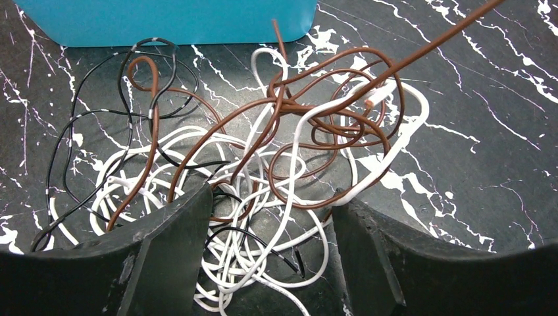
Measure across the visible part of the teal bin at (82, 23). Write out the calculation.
True size: about 16.8 cm
Opposite edges: (36, 23), (311, 23)
Size in the image = 311 - 36 = 275 px
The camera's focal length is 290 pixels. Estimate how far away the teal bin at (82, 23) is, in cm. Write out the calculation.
Distance from the camera = focal length * true size / size in the image = 290 * 16.8 / 275 = 17.7 cm
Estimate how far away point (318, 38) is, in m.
0.20
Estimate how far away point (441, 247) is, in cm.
7.5
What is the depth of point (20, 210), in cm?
15.3
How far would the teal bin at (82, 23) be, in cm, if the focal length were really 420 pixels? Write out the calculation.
Distance from the camera = focal length * true size / size in the image = 420 * 16.8 / 275 = 25.7 cm
